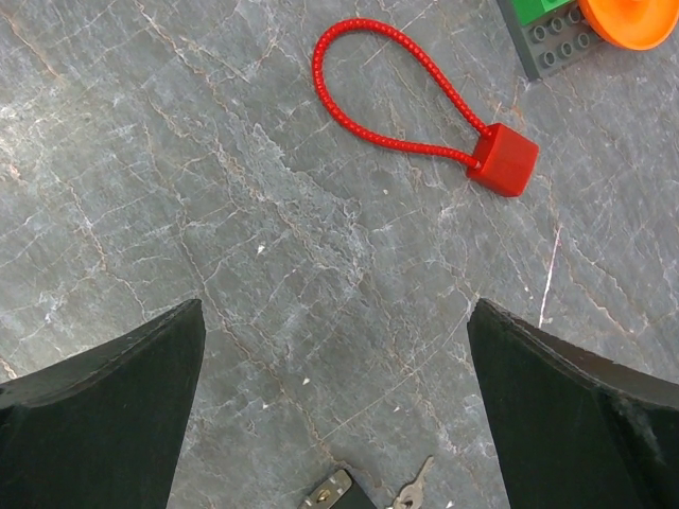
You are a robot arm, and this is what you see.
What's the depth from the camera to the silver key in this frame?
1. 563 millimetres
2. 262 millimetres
2

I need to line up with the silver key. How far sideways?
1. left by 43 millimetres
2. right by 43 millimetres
2

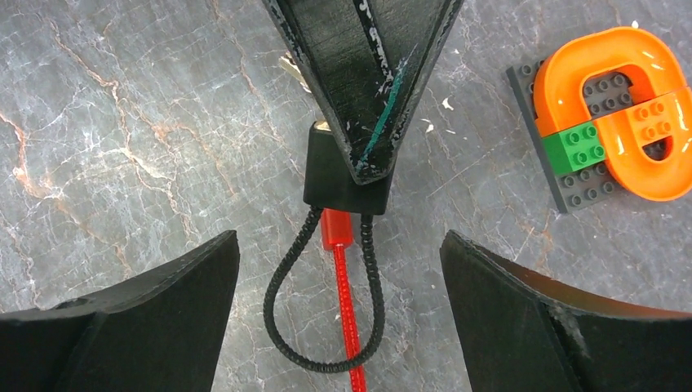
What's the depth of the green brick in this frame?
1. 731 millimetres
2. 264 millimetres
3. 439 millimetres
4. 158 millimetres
2

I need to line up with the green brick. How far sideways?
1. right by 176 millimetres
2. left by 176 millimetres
1

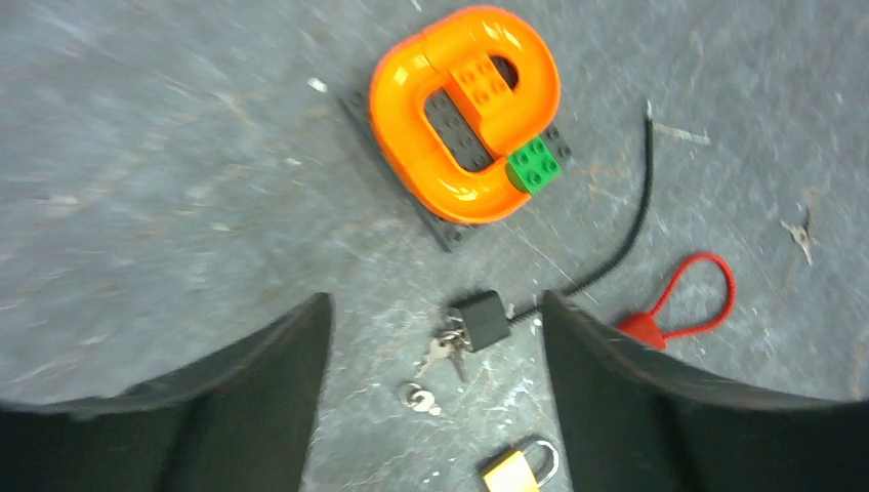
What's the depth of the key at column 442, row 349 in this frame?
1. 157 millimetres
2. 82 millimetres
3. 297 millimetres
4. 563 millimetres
3

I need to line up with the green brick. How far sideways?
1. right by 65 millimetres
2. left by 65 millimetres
1

